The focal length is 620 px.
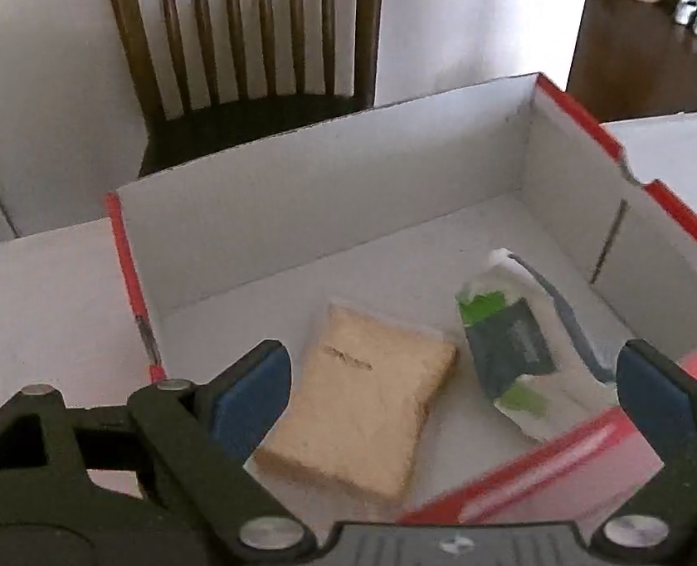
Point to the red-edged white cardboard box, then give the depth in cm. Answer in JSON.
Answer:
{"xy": [329, 180], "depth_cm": 36.6}

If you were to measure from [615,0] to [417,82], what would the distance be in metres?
1.625

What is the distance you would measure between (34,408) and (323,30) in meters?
1.011

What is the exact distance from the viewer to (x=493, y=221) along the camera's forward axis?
43.4 centimetres

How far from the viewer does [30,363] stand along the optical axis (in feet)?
1.211

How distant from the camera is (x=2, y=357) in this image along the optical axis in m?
0.372

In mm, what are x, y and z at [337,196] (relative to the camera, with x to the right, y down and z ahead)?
(-7, -53, 378)

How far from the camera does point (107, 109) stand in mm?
1047

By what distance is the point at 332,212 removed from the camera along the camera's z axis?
387 millimetres

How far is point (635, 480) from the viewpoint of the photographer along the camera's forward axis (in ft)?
1.019

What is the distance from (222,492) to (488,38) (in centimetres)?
126.2

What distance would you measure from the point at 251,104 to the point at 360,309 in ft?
2.576

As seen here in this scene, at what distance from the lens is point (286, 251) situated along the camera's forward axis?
396mm

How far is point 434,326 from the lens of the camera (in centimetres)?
38.0

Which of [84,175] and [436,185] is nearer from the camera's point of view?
[436,185]

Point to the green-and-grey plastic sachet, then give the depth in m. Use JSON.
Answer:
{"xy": [514, 354], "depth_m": 0.322}

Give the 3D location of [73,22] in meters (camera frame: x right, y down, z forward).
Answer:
(-0.476, -0.408, 0.900)

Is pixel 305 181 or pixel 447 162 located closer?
pixel 305 181
